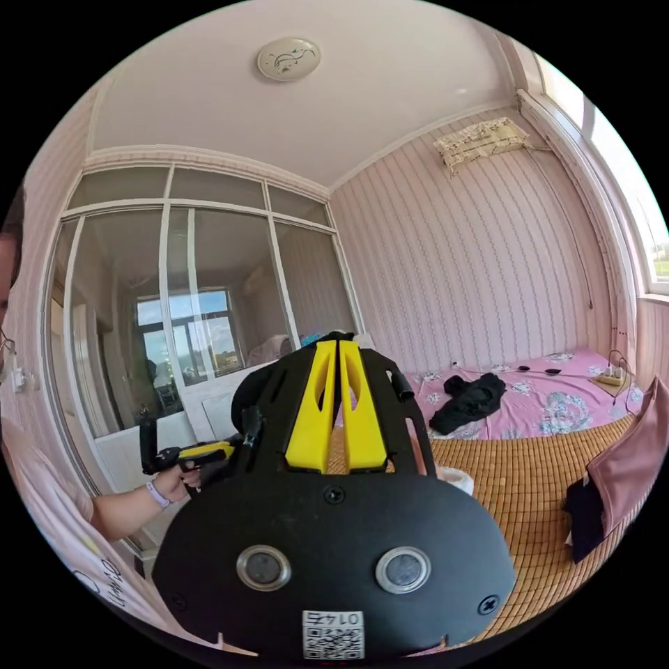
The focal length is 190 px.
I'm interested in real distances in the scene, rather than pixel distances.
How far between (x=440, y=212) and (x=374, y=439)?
6.944 feet

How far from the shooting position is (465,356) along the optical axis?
1.633m

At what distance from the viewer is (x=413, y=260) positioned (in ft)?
5.834

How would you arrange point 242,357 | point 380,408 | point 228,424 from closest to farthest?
point 380,408, point 228,424, point 242,357

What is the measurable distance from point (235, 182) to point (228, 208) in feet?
1.230

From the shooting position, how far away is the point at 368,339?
218.5cm

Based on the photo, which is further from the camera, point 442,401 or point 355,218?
point 355,218

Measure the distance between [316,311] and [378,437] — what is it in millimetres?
2057

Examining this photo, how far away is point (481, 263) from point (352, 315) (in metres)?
1.515

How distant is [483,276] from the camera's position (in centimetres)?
137.2

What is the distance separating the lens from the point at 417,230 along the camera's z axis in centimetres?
166.4

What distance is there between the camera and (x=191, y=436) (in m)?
0.972

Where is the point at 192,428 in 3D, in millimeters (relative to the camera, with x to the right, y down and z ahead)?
(-923, 564, 984)

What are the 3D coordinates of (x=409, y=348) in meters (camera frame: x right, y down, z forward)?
(0.795, 0.081, 2.016)

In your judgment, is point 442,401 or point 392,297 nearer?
point 442,401

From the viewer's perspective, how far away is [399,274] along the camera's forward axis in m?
1.914

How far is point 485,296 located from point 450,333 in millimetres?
485

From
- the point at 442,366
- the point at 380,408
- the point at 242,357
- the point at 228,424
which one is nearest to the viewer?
the point at 380,408

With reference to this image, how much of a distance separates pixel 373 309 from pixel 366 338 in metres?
0.352

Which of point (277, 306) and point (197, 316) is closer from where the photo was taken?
point (197, 316)

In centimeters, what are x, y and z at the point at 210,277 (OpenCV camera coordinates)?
(-93.7, -47.6, 124.5)

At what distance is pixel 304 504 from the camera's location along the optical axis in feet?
0.136

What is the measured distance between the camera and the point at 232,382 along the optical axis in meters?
1.147
